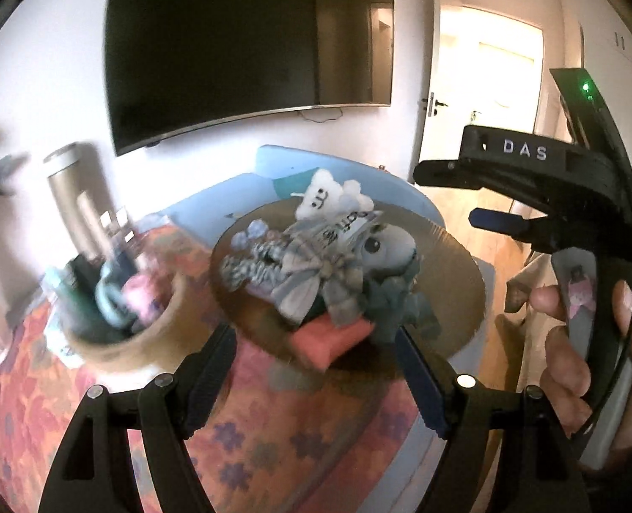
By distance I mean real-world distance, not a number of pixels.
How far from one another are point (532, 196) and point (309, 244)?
0.17m

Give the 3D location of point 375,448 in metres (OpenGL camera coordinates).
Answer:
(0.047, -0.149, -0.159)

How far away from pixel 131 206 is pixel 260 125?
359 mm

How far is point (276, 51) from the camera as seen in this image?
0.40 meters

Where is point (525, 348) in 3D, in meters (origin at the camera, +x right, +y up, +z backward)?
(0.986, -0.427, -0.867)

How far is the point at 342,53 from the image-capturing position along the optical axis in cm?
54.6

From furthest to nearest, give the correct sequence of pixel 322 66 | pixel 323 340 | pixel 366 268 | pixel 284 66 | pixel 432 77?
1. pixel 432 77
2. pixel 322 66
3. pixel 284 66
4. pixel 366 268
5. pixel 323 340

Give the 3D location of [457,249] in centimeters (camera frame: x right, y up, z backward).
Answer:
(16.4, 0.9, -27.1)

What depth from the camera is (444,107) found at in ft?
4.84

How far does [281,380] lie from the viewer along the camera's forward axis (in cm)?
21.0

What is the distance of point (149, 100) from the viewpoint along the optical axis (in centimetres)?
26.9

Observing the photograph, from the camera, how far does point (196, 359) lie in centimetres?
8.0

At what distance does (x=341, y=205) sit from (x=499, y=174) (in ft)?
0.76

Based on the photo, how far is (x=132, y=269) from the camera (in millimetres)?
123

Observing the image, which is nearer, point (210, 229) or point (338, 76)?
point (210, 229)

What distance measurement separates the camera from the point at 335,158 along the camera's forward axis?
0.46m

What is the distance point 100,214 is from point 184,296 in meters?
0.40

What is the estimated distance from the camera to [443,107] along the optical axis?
4.825 feet

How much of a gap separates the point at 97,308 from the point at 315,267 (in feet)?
0.52

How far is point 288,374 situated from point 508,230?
227 mm

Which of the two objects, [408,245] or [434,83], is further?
[434,83]

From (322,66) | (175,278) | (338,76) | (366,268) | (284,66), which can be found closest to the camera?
(175,278)
